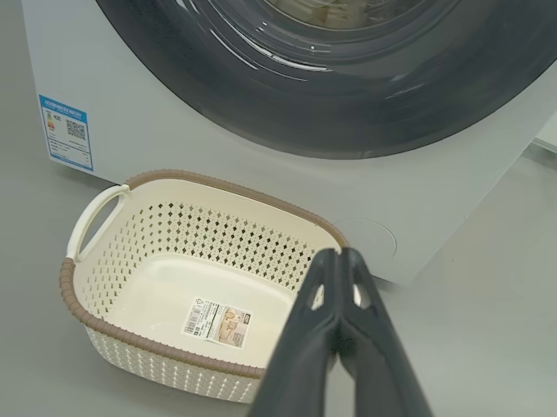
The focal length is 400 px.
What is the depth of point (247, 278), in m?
0.584
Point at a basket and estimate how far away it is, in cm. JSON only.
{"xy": [183, 278], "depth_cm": 55.5}
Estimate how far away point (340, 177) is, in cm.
52.3
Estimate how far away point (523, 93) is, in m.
0.410
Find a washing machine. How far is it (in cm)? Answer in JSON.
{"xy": [332, 61], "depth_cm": 42.2}
